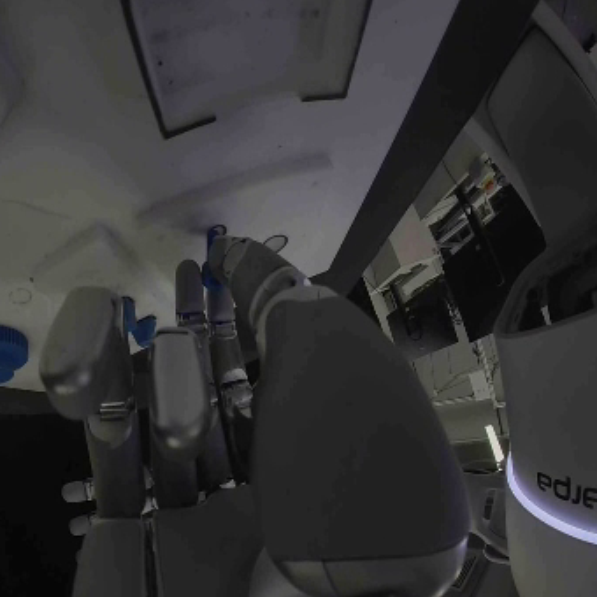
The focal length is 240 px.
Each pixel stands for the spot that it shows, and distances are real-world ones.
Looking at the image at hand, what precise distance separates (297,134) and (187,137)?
53mm

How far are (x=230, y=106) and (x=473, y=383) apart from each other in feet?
10.24

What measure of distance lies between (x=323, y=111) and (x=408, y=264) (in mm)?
1399

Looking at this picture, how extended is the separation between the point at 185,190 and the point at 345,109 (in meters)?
0.09

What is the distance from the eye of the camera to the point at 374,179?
0.567ft

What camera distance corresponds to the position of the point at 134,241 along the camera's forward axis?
10.7 cm

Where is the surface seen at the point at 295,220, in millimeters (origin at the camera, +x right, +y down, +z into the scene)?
(-1, -44, 164)

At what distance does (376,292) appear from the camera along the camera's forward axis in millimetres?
1511

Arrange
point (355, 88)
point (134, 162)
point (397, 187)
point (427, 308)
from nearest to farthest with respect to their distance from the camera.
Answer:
point (134, 162)
point (355, 88)
point (397, 187)
point (427, 308)

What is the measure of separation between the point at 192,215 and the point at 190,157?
0.03 m

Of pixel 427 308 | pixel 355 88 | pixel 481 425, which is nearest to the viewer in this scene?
pixel 355 88

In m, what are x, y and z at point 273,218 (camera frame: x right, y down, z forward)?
(-0.016, -0.042, 0.150)

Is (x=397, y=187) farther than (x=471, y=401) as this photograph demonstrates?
No

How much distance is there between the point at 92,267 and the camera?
0.10 metres

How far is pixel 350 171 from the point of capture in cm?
15.1

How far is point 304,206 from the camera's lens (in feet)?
0.51

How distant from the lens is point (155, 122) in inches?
2.81

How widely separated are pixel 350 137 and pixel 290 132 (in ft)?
0.13

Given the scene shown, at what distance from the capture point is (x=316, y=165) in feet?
0.42

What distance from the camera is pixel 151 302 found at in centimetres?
15.7

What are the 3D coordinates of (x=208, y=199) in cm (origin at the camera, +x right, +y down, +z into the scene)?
(-4.4, -4.1, 11.0)

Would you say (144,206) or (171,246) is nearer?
(144,206)
